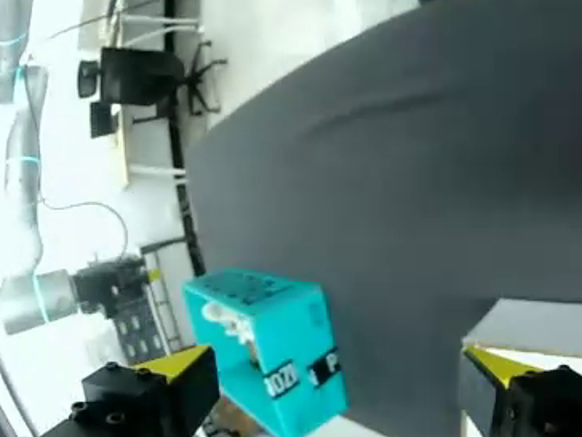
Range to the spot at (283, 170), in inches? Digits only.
24.8

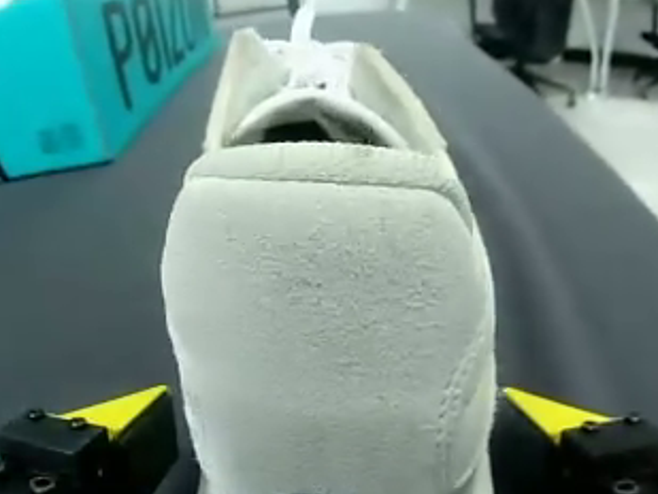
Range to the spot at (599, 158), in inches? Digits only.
11.2

